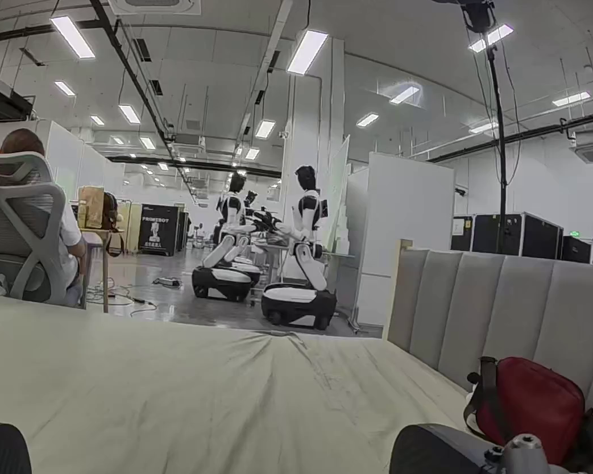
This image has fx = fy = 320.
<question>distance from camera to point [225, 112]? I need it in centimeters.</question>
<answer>approx. 738.1 cm</answer>
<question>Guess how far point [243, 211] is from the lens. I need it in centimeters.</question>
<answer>approx. 372.0 cm</answer>
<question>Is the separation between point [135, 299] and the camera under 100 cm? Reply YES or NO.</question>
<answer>NO</answer>
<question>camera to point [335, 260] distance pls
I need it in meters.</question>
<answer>approx. 3.768 m</answer>
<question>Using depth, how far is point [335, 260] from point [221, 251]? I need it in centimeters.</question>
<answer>approx. 135.2 cm</answer>
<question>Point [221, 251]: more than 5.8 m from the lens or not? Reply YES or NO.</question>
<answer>NO</answer>
